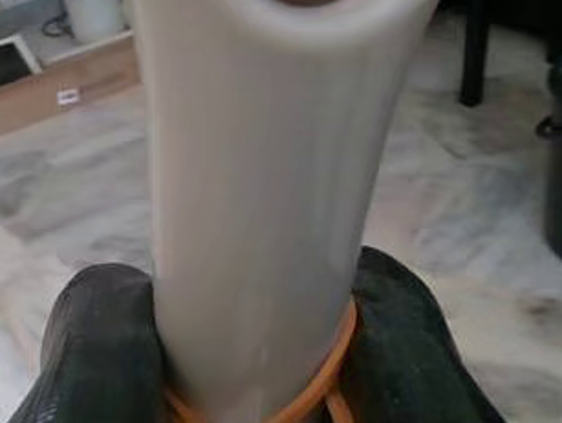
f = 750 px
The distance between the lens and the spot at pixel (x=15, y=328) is 1154 mm.
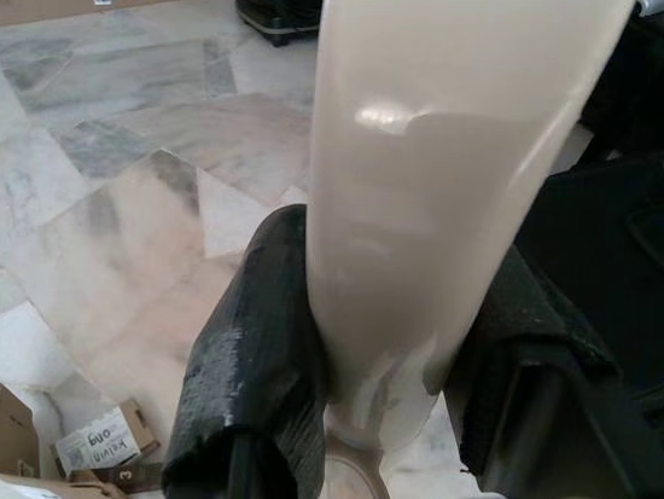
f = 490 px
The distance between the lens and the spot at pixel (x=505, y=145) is 91 mm.
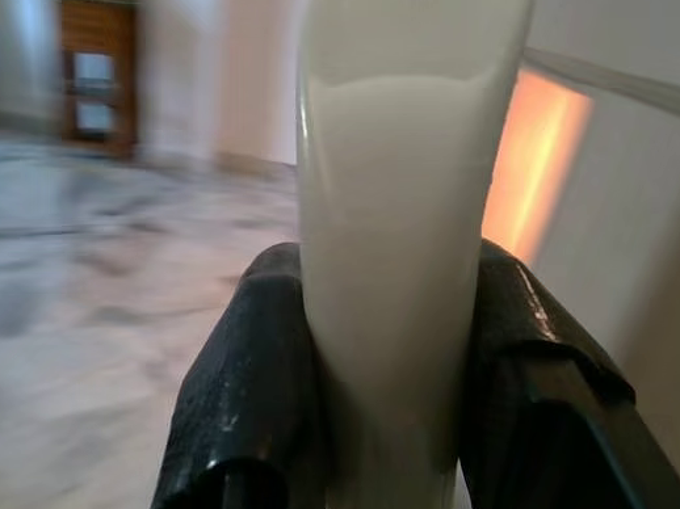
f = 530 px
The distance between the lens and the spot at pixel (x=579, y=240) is 822 mm.
